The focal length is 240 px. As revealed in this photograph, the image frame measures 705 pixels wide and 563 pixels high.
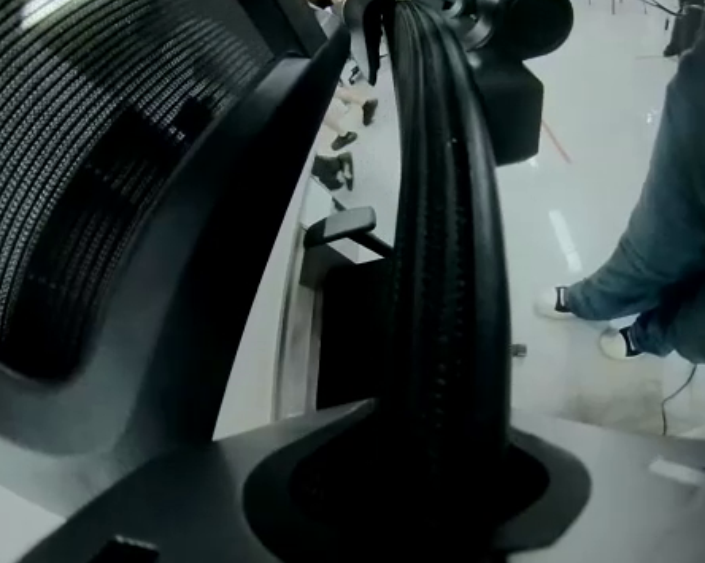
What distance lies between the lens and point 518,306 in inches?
34.53

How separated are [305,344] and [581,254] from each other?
4.323 ft

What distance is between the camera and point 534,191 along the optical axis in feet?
3.292

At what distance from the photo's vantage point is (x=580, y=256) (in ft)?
2.520

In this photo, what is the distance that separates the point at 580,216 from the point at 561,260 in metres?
0.281

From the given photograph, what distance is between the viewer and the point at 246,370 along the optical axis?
626 mm

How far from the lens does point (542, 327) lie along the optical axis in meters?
0.785

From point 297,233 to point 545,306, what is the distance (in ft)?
3.225

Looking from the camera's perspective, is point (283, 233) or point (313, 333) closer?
point (283, 233)

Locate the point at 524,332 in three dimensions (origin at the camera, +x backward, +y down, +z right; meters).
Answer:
(-0.823, 0.219, 0.710)

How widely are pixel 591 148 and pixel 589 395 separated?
4.466 ft

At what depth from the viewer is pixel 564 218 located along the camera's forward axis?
34.05 inches

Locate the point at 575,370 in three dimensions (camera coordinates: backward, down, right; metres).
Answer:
(-0.644, 0.357, 0.843)

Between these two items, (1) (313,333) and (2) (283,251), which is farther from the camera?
(1) (313,333)

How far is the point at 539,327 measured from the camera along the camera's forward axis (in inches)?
31.19

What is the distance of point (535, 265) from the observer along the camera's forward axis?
2.912 ft

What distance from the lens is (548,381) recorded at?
695mm

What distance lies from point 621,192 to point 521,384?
1.112 m

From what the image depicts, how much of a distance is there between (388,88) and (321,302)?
9.036ft

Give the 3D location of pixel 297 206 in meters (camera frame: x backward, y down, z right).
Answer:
(-0.774, -0.241, -0.182)
